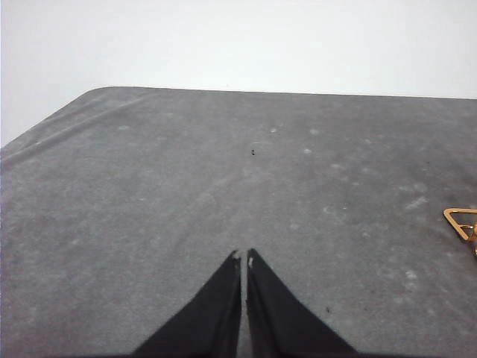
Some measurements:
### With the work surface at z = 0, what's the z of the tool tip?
128 mm

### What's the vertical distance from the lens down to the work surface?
218 mm

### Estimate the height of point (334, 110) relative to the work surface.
0 mm

